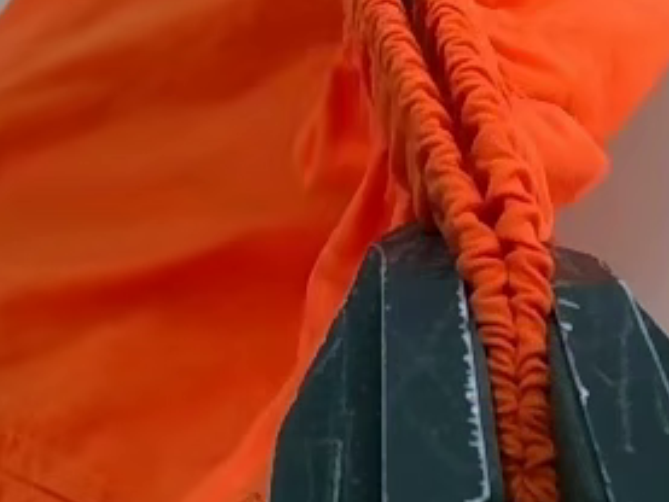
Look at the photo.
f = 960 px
Prompt: How far back from the lens is point (47, 191) in mm? Digits only.
Response: 267

Prompt: depth from camera for point (592, 418)
Measure in mm. Digits only.
Response: 63

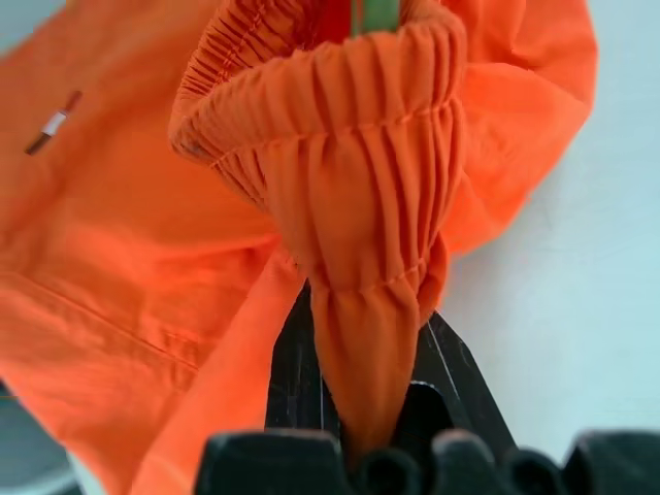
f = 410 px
Prompt: How far back from the lens is point (547, 51) in mm? Digits only.
Response: 114

Prompt: depth from camera for point (464, 43)
Measure in mm. Digits only.
Response: 61

